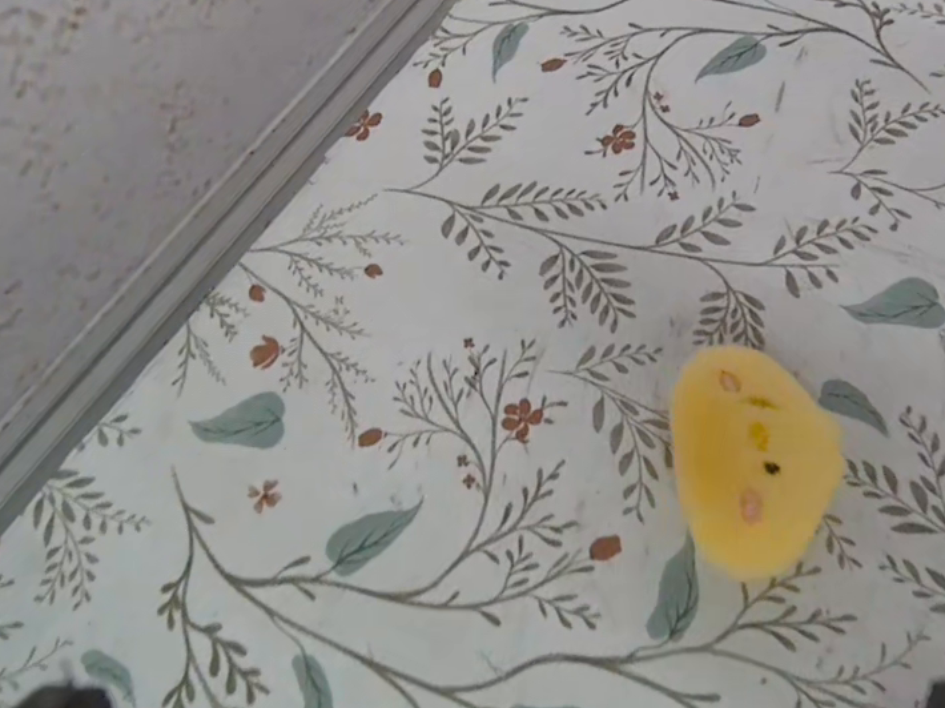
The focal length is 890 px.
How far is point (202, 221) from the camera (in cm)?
41.1
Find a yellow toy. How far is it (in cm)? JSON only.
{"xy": [755, 441], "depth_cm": 25.1}
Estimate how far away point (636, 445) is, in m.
0.28
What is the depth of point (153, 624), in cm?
27.1
